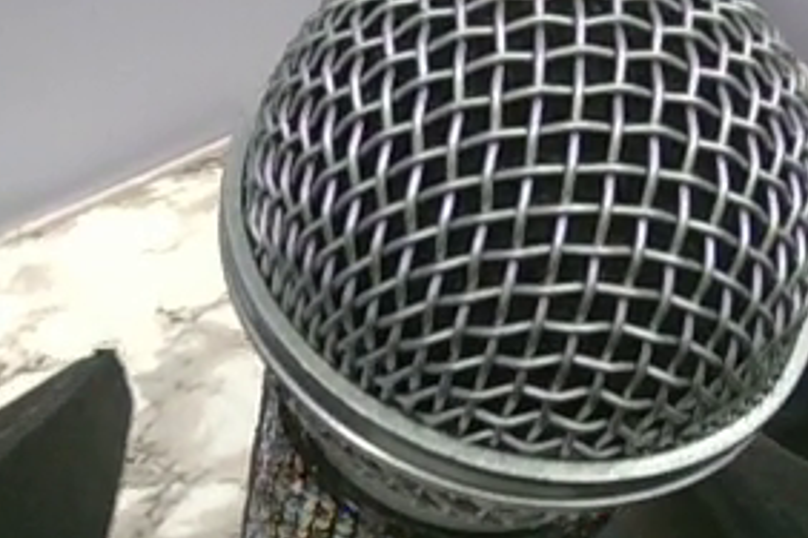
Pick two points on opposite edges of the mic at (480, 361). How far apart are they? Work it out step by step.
Physical span ≈ 4.4 cm
Edge pixels: (262, 358), (803, 367)
Span in pixels = √((803 − 262)² + (367 − 358)²) = 541 px
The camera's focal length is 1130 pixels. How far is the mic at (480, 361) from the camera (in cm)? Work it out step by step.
Depth = focal length × physical span / span in pixels = 1130 × 4.4 / 541 = 9.2 cm
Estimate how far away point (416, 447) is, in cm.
8.5
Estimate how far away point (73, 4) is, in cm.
54.1
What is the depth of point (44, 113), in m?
0.583
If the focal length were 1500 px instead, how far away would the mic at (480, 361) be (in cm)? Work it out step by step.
Depth = focal length × physical span / span in pixels = 1500 × 4.4 / 541 = 12.2 cm
